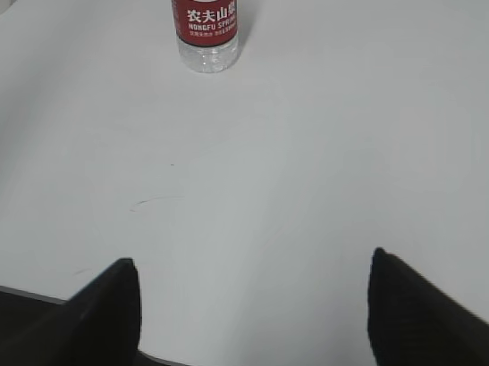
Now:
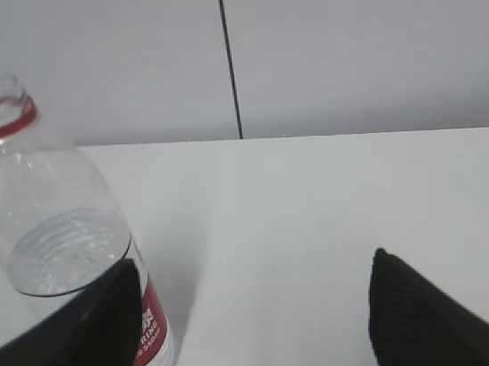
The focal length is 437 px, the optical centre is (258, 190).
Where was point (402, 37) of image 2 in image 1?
out of view
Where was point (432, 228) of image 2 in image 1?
[429, 19]
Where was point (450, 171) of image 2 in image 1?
out of view
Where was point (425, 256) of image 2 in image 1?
[417, 33]
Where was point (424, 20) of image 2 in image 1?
out of view
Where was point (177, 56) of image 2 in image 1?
out of view
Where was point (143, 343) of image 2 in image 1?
[226, 22]
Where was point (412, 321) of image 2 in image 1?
on the gripper
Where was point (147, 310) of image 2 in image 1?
out of view
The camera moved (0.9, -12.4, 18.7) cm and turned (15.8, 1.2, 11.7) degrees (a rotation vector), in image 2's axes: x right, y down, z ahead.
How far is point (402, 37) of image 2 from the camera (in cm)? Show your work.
Same point in image 1: out of view, so can't triangulate
Estimated depth: about 47.2 cm
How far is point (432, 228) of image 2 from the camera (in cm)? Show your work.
Same point in image 1: (429, 19)
Lens distortion: small
Without the rotation = (429, 19) rotated by (-15.8, -1.2, -11.7) degrees = (383, 120)
Shift in y = 120 - 228 = -108 px
Pixels from centre = 120 - 190 = -70 px
Depth = (focal length * move down - pixels from centre * move ahead) / shift = (437 * (-12.4) - (-70) * 18.7) / (-108) = (-5418.8 - (-1309)) / (-108) = -4109.8 / (-108) = 38.1 cm
